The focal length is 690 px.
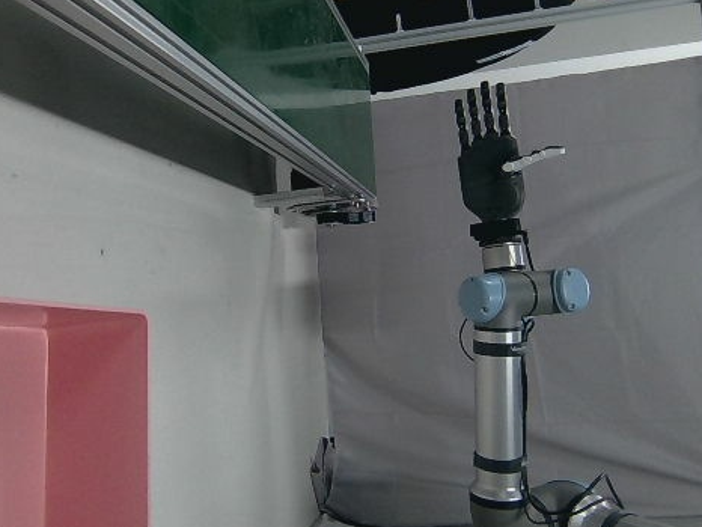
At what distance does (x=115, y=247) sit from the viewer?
2.539 feet

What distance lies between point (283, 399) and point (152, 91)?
2.299 feet

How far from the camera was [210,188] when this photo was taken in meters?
1.062

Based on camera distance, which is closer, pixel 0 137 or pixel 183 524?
pixel 0 137

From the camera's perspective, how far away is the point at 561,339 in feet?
5.242

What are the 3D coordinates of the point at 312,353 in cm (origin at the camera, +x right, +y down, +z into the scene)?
(-9.0, 20.7, 161.8)

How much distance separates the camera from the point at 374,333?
5.577ft

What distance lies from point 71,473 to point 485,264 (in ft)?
2.850

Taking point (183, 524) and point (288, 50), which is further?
point (183, 524)

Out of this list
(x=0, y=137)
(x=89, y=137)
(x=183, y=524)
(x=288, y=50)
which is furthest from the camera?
(x=183, y=524)

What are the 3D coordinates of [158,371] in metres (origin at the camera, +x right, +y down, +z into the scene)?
(-0.240, 0.135, 0.861)

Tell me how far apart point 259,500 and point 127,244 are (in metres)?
0.591

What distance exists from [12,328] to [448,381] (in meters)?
1.211

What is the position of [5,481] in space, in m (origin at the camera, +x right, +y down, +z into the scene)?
(-0.289, 0.182, 0.571)

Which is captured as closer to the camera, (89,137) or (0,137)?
(0,137)

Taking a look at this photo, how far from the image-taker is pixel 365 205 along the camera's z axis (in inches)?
52.53

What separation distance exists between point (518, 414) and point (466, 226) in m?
0.597

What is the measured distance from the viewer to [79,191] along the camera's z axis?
2.322 ft

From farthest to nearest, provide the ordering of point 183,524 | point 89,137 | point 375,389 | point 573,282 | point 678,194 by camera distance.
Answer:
point 375,389
point 678,194
point 573,282
point 183,524
point 89,137

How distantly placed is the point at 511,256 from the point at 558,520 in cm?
44.3

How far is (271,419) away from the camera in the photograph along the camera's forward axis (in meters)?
1.288

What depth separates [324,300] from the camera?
1.725m

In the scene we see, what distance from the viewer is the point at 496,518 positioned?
1.146 meters
